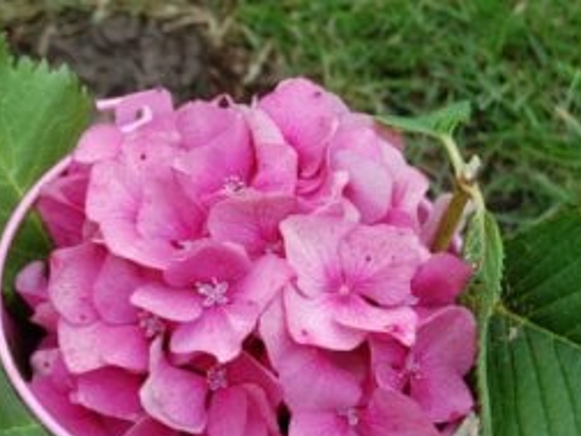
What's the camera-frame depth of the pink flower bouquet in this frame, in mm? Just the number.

645

